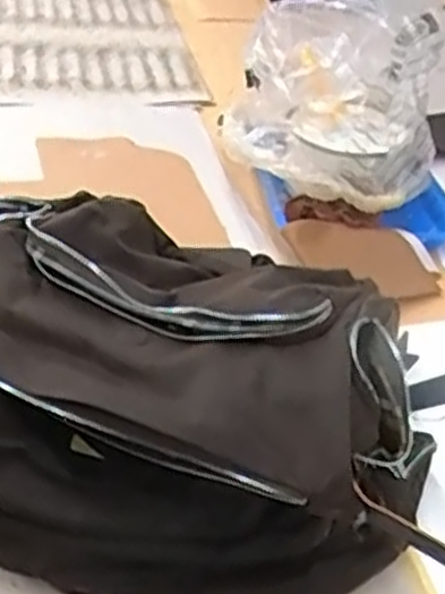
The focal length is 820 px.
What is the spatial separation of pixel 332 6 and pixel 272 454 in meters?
0.67

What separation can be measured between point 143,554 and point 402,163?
0.58m

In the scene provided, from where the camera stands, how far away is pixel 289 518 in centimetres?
50.2

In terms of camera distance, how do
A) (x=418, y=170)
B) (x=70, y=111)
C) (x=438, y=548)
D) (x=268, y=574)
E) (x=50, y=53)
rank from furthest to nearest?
(x=50, y=53) → (x=70, y=111) → (x=418, y=170) → (x=268, y=574) → (x=438, y=548)

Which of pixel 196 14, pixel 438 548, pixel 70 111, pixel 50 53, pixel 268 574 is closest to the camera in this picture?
pixel 438 548

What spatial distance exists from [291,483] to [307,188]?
530 mm

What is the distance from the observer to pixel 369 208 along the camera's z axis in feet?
2.96

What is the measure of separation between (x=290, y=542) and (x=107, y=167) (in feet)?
2.02

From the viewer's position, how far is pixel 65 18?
141.2 centimetres

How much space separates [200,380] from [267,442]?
0.05 meters

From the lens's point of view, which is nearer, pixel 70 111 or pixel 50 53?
pixel 70 111

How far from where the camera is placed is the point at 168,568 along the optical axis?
51.7 cm

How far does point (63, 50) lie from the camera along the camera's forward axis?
1.30 metres

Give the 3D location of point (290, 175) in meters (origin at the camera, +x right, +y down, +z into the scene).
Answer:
(0.074, -0.132, 0.889)

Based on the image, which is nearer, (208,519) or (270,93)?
(208,519)

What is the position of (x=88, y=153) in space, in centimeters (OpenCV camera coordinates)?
(-16.6, -17.7, 102.6)

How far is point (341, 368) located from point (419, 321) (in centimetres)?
42.7

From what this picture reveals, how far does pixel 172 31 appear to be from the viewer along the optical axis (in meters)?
1.41

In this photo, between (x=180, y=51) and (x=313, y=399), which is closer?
(x=313, y=399)

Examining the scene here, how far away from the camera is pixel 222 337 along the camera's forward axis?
1.593 ft

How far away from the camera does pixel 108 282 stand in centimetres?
51.9

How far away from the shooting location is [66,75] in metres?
1.24

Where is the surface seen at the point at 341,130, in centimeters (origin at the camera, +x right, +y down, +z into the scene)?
(13.7, -19.0, 94.1)
